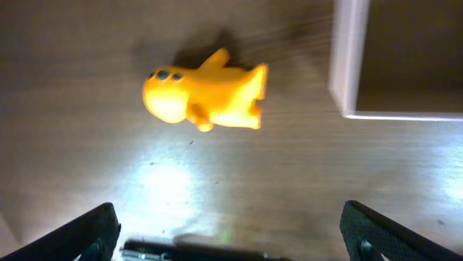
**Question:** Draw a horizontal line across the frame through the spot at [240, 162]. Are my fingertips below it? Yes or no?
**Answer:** Yes.

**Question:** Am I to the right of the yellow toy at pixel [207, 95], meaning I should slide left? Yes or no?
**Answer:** Yes.

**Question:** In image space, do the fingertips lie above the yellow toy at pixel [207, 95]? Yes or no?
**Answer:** No.

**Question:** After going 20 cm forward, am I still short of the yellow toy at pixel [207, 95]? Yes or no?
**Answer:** No.

